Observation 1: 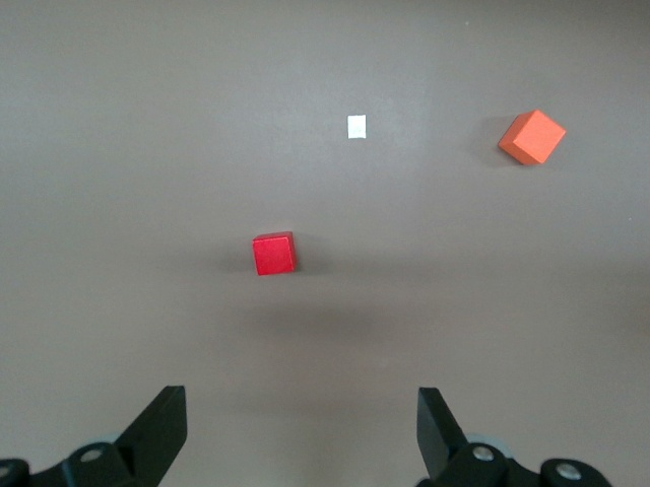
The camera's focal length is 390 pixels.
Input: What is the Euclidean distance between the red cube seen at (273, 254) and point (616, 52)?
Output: 52.7 centimeters
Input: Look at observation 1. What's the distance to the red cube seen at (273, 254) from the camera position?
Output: 52.2 centimeters
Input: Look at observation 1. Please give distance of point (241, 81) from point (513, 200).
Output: 40.9 centimeters
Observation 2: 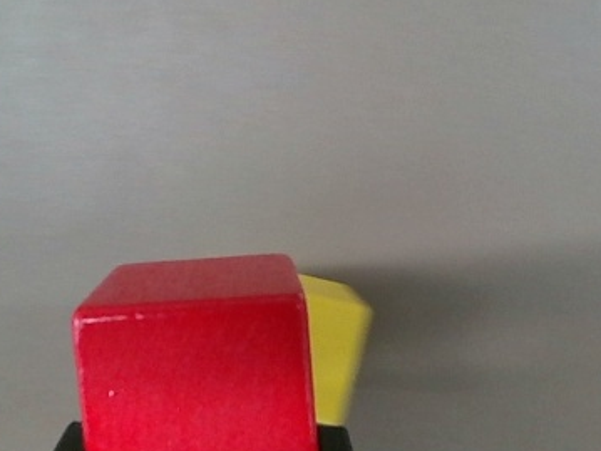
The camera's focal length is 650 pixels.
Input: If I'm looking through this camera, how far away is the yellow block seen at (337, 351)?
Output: 25.9 centimeters
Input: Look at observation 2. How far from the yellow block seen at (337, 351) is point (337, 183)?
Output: 8.0 centimeters
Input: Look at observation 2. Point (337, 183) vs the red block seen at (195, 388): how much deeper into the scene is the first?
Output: 16.9 centimeters
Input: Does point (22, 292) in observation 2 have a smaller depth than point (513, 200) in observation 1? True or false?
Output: true
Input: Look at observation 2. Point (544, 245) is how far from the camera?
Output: 31.4 centimeters
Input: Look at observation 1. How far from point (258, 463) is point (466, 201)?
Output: 52.2 centimeters
